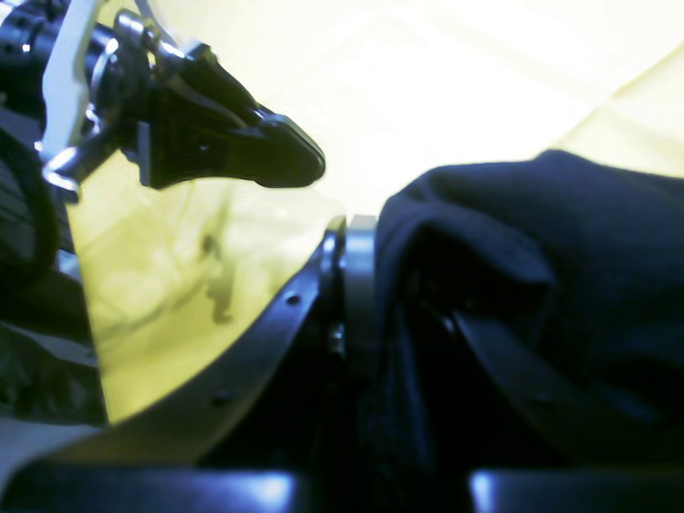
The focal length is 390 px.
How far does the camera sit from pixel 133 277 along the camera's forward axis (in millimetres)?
329

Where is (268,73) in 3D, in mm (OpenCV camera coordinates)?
(-73, -184, 399)

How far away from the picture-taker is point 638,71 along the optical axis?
0.861 feet

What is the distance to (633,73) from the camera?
0.263 m

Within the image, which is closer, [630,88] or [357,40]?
[630,88]

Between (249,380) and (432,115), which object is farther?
(432,115)

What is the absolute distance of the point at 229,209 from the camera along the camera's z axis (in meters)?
0.330

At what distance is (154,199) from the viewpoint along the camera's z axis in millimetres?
366

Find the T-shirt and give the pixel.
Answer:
[632, 286]

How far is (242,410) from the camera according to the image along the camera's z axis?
0.055 m

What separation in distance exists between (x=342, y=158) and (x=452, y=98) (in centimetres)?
10.1

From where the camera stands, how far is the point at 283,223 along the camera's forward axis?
0.999 feet

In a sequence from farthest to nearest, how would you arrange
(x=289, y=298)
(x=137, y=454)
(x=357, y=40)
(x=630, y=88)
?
(x=357, y=40) > (x=630, y=88) > (x=289, y=298) > (x=137, y=454)

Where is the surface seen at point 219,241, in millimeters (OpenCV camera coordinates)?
(-95, -11, 317)

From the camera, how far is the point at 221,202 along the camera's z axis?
33.6 cm

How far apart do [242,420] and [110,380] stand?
28.8 centimetres

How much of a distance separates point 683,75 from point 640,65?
28 mm

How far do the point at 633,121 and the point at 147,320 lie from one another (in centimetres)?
37.3
